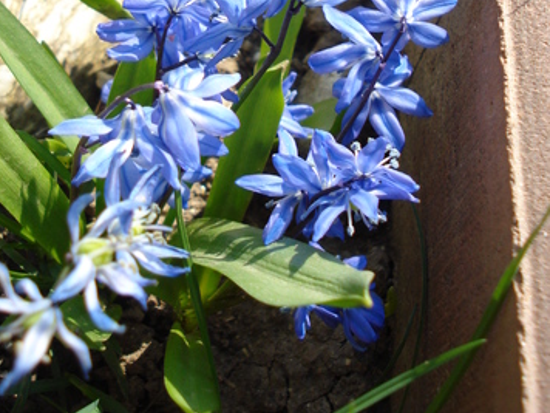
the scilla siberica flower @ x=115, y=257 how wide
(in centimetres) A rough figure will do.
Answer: 4 cm
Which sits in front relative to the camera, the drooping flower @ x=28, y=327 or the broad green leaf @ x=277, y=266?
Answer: The drooping flower
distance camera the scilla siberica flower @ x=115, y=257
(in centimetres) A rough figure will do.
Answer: 35 cm
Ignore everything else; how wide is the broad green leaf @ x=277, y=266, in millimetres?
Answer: 22 mm
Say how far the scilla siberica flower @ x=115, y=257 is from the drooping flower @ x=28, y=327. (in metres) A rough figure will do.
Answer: 0.04 m
